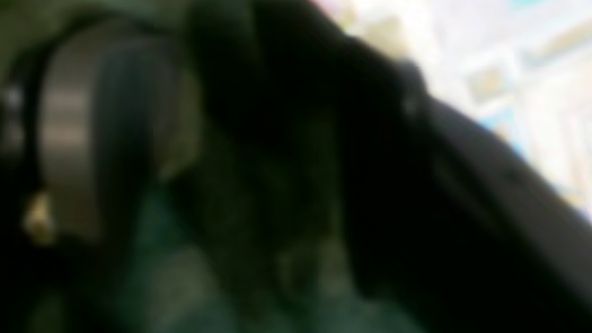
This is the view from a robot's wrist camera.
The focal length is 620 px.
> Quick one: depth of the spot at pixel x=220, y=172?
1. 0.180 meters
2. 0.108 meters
2.
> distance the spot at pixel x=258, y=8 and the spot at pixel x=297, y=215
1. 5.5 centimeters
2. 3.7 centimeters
2.
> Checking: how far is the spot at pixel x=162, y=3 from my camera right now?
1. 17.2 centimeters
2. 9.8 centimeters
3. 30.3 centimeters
2.
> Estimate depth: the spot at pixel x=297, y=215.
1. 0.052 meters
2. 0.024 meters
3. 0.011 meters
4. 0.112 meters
4.
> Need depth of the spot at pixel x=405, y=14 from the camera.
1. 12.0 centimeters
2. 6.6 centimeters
1.
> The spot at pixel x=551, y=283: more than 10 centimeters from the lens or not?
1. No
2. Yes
1.
